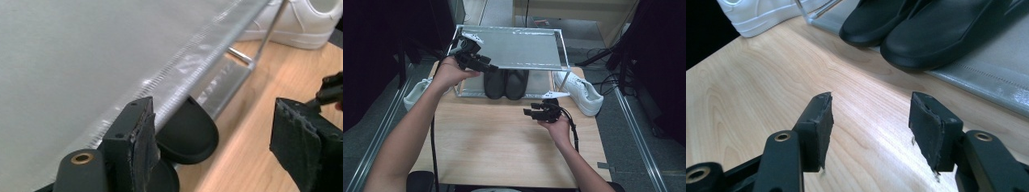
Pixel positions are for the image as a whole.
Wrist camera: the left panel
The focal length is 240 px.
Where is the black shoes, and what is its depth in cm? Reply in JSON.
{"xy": [188, 137], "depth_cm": 31.8}
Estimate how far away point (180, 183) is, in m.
0.323
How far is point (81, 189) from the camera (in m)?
0.058
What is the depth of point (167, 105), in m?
0.153
